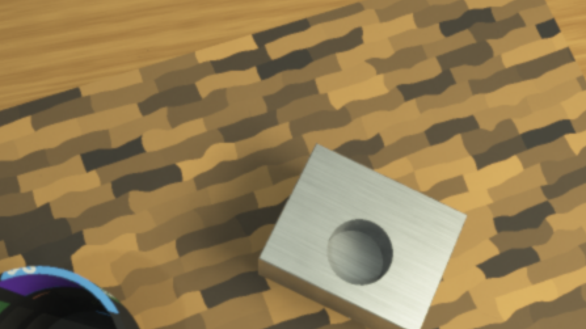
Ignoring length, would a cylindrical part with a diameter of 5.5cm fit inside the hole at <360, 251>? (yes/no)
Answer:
no
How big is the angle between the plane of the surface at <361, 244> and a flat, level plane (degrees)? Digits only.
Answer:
0
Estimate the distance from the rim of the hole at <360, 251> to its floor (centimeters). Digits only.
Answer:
2.7
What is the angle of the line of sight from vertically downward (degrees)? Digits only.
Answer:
17
